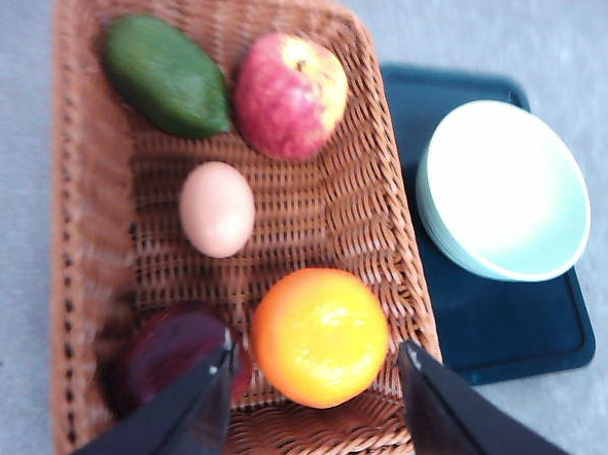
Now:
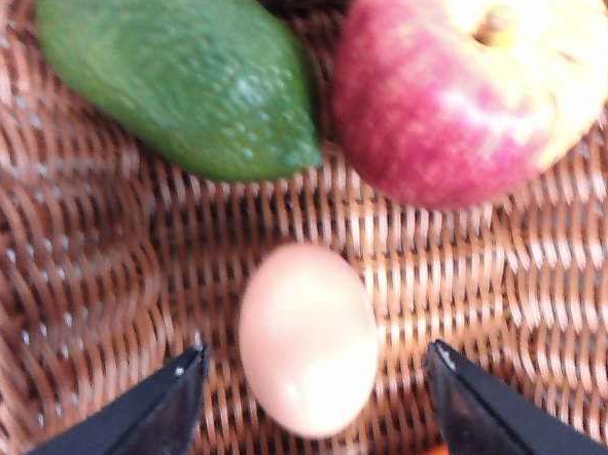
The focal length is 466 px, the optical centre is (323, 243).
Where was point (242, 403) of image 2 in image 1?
[174, 265]
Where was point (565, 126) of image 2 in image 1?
[329, 103]
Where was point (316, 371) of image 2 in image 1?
[223, 211]
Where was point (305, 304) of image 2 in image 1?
[218, 181]
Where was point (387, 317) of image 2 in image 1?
[262, 228]
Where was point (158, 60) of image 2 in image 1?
[161, 60]
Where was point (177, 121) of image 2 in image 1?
[165, 87]
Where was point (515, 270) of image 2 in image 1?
[331, 207]
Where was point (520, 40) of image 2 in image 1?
[308, 68]
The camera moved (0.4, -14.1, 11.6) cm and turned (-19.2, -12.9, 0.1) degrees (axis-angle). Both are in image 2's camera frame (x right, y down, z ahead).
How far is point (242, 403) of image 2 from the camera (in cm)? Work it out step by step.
Same point in image 1: (174, 265)
Lens distortion: small
With the camera's turn undone = (174, 265) rotated by (19.2, 12.9, -0.1) degrees = (281, 107)
Disparity in y = 107 - 403 = -296 px
Pixels from centre = 107 - 243 = -136 px
Depth = (focal length * move down - pixels from centre * move ahead) / disparity = (466 * (-14.1) - (-136) * 11.6) / (-296) = (-6570.6 - (-1577.6)) / (-296) = -4993 / (-296) = 16.9 cm
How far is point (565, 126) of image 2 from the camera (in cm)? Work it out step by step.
Same point in image 1: (329, 103)
Lens distortion: small
With the camera's turn undone = (329, 103) rotated by (19.2, 12.9, -0.1) degrees = (448, -104)
Disparity in y = -104 - 126 = -230 px
Pixels from centre = -104 - 243 = -347 px
Depth = (focal length * move down - pixels from centre * move ahead) / disparity = (466 * (-14.1) - (-347) * 11.6) / (-230) = (-6570.6 - (-4025.2)) / (-230) = -2545.4 / (-230) = 11.1 cm
